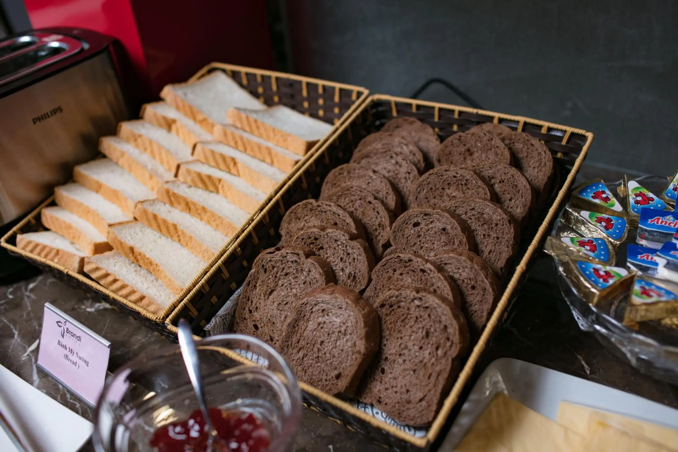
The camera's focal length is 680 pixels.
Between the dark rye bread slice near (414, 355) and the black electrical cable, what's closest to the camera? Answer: the dark rye bread slice
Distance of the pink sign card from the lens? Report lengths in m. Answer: 0.578 m
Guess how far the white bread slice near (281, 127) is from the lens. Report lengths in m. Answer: 0.783 m
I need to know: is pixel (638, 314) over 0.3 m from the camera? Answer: yep
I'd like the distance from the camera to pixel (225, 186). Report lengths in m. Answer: 0.708 m
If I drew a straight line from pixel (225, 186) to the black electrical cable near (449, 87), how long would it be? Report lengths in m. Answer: 0.295 m
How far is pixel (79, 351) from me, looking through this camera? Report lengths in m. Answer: 0.572 m
